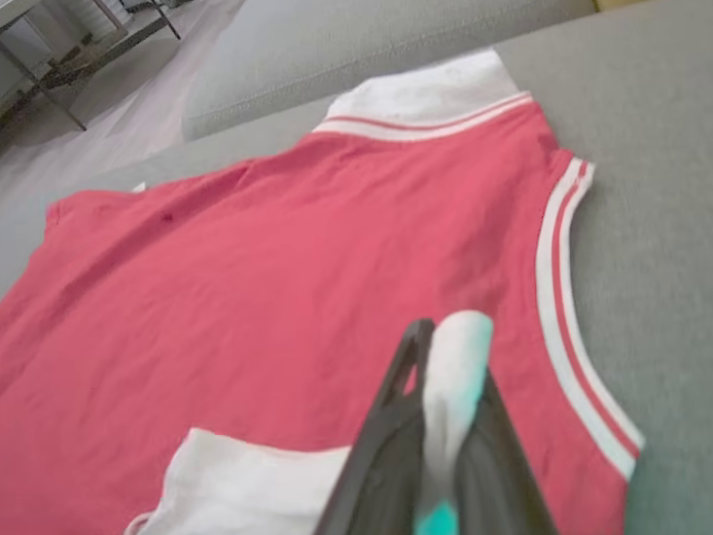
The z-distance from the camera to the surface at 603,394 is 6.3 in.
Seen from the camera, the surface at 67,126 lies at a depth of 88.7 in.
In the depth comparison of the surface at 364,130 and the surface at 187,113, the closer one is the surface at 364,130.
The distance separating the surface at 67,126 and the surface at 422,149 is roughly 93.9 in.
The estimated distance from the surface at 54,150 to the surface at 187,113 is 66.8 in.
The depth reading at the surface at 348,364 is 8.7 in.
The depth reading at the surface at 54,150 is 82.4 in.
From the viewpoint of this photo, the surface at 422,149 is 11.4 in away.
